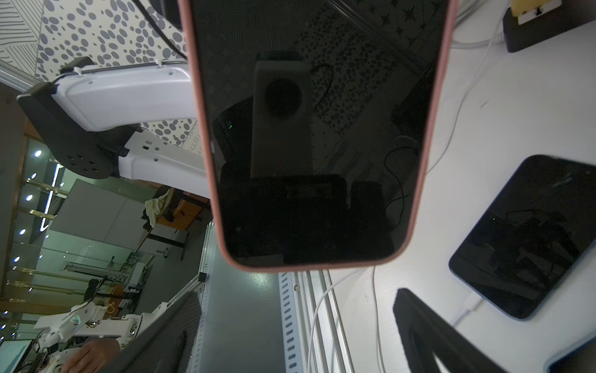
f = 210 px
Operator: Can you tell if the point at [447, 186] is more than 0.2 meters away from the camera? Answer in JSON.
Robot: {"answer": true}
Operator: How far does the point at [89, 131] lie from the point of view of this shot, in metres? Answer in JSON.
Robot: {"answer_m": 0.253}
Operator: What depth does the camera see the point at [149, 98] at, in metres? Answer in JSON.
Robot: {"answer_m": 0.239}
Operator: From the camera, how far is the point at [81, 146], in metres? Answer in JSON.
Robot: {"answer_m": 0.250}
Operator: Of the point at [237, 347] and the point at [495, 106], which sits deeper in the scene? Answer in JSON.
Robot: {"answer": "point at [237, 347]"}
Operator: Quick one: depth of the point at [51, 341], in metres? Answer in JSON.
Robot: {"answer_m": 0.520}
